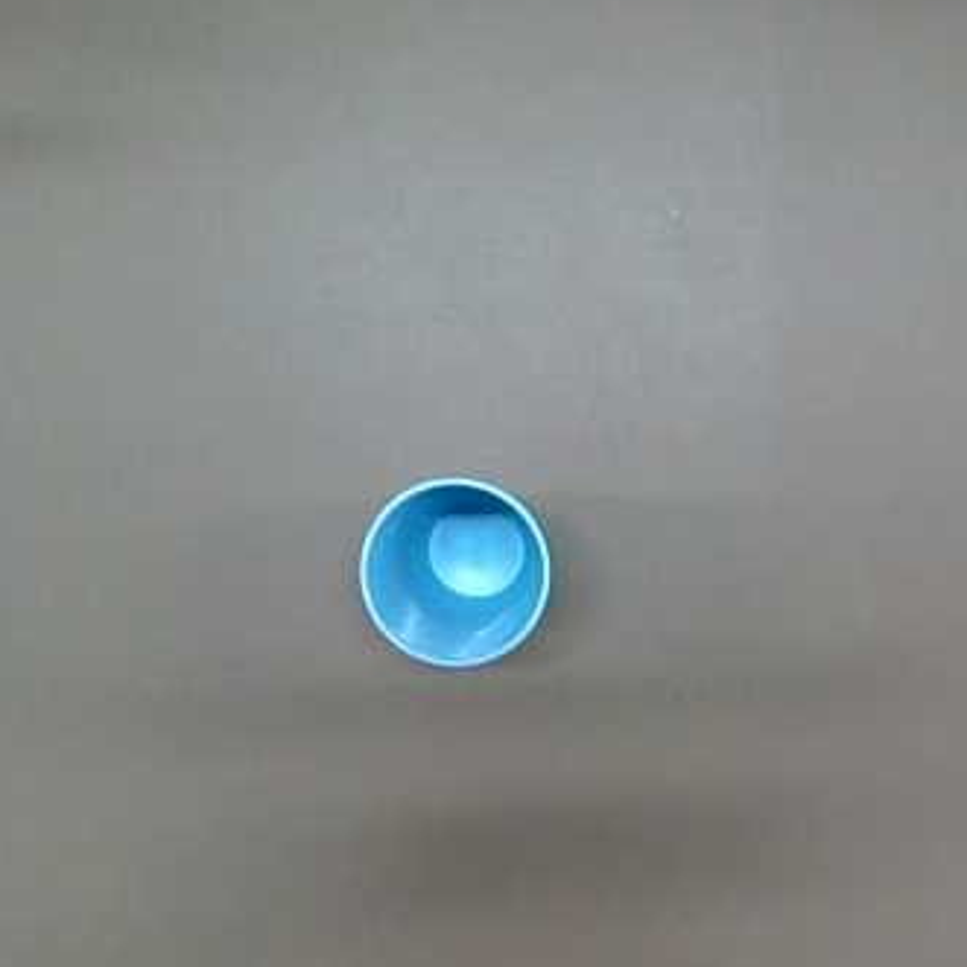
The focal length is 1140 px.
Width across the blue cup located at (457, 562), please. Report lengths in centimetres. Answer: I'd put it at 8.7 cm.
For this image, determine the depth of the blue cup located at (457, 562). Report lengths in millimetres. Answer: Close to 571 mm.
